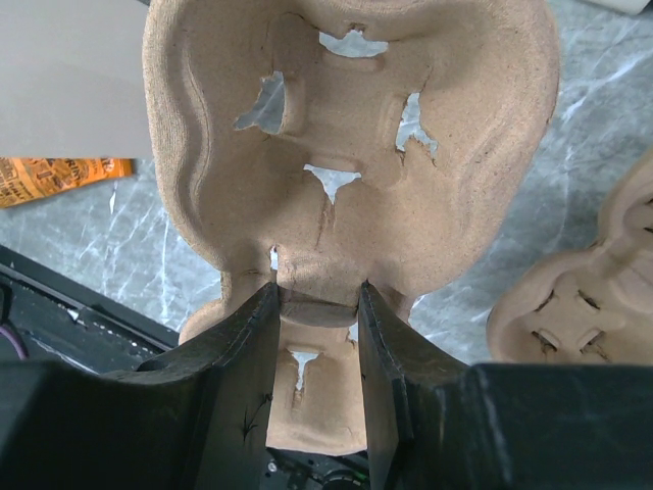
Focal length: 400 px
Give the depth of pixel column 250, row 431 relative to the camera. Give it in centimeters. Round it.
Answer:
Approximately 10 cm.
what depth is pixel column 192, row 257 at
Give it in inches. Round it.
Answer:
Approximately 17 in.
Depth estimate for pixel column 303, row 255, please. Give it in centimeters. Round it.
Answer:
Approximately 14 cm.
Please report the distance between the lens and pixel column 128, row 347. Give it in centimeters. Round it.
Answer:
Approximately 48 cm.
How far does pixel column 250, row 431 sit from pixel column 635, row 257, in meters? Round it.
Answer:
Approximately 0.26 m.
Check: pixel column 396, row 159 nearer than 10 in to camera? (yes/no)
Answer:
Yes.
